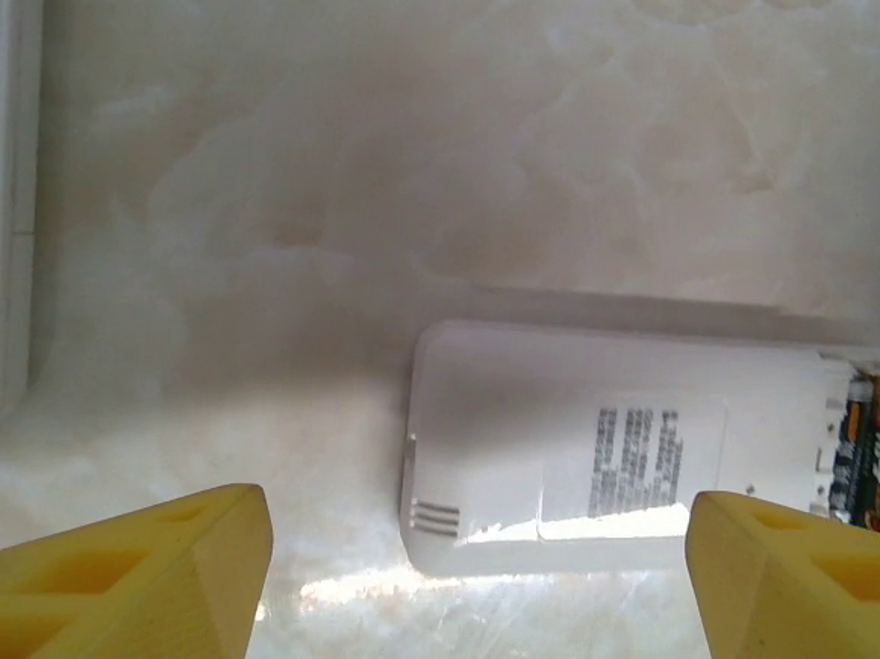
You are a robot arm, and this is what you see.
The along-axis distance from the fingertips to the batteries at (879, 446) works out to 46 mm.
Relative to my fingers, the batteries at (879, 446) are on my right.
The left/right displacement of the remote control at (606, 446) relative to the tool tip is 27 mm right.
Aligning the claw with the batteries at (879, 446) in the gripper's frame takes 99 mm right and 24 mm down.
